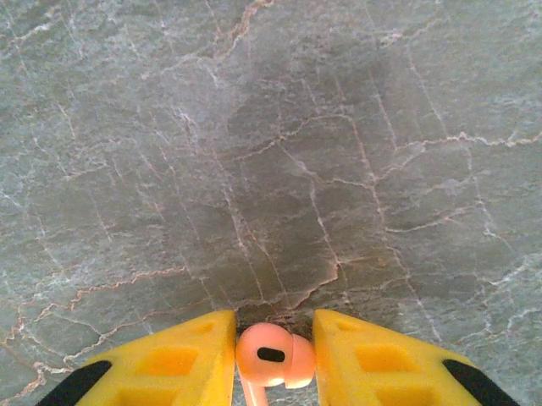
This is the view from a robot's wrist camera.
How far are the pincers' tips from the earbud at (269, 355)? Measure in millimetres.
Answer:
9 mm
